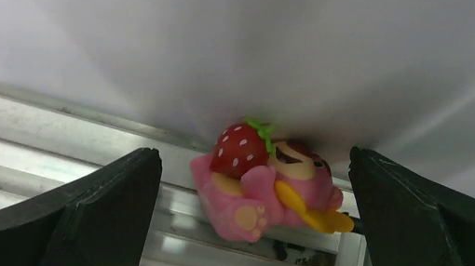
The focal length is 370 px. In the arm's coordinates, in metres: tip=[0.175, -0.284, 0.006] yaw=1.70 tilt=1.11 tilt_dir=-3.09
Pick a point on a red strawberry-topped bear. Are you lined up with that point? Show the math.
Red strawberry-topped bear: at (244, 147)
Where the gripper would land if it went straight down: (250, 143)
Error right in the image ≈ -0.005 m
Error up in the image ≈ -0.003 m
Image right, in the arm's axes = (cos(yaw), sin(yaw)) = (cos(1.70), sin(1.70)) = (-0.129, 0.992)
Image up, in the arm's axes = (-sin(yaw), cos(yaw)) = (-0.992, -0.129)
Move = error right × image right + error up × image up = -0.005 × (-0.129, 0.992) + (-0.003) × (-0.992, -0.129) = (0.004, -0.005) m
Target = tip + move = (0.175, -0.284) + (0.004, -0.005) = (0.179, -0.289) m
Distance to move = √(0.004² + (-0.005)²) = 0.006 m
Lined up (within 0.02 m)? 0.006 < 0.02, so yes
